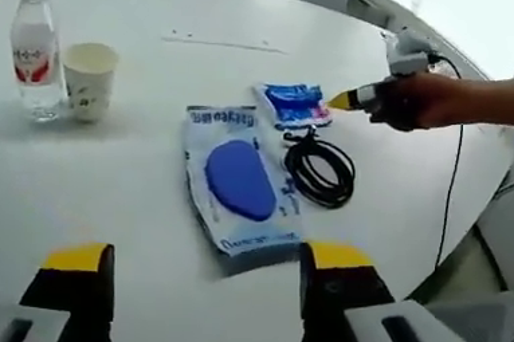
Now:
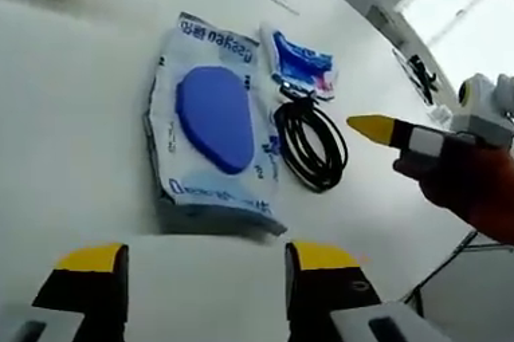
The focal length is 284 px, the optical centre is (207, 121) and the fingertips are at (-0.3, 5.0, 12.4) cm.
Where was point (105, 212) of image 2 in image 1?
[180, 278]
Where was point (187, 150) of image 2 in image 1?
[226, 215]
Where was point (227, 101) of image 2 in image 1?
[244, 165]
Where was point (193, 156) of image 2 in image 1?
[232, 217]
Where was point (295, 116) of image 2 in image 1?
[302, 153]
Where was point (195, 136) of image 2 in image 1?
[229, 202]
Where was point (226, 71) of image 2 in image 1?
[236, 142]
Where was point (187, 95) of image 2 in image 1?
[213, 174]
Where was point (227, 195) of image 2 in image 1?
[263, 237]
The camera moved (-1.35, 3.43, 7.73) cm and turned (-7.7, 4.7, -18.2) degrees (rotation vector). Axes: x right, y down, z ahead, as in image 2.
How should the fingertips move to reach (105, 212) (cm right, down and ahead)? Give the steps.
Match in image 1: (180, 278)
Lens distortion: too large to triangulate
Depth by eye: about 16.1 cm
Right of the camera: about -6.3 cm
Down from the camera: about 5.6 cm
From the fingertips = (right, down, depth) - fingertips = (-6.3, 5.6, 16.1) - (-0.3, 5.0, 12.4) = (-6.0, 0.6, 3.7) cm
Between the fingers? no
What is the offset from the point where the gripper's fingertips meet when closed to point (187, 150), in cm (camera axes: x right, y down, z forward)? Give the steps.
Match in image 1: (226, 215)
Lens distortion: too large to triangulate
Depth by eye: about 21.0 cm
Right of the camera = (x - centre x) * depth / focal length = (187 - 207) * 21.0 / 284 = -1.5 cm
Down from the camera = (y - centre y) * depth / focal length = (150 - 121) * 21.0 / 284 = 2.1 cm
From the fingertips = (right, down, depth) - fingertips = (-1.5, 2.1, 21.0) - (-0.3, 5.0, 12.4) = (-1.2, -2.9, 8.6) cm
Between the fingers? no
